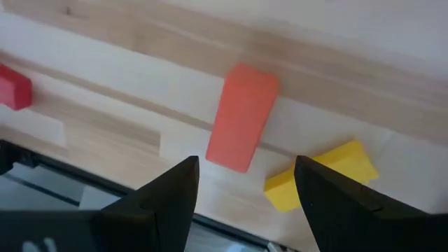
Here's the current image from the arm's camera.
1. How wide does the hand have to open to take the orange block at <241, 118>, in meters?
0.029 m, roughly.
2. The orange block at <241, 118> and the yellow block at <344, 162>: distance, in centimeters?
~8.0 cm
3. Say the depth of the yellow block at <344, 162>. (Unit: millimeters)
It's 155 mm away.
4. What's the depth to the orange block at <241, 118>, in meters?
0.134 m or so.
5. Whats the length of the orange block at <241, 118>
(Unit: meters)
That's around 0.066 m.
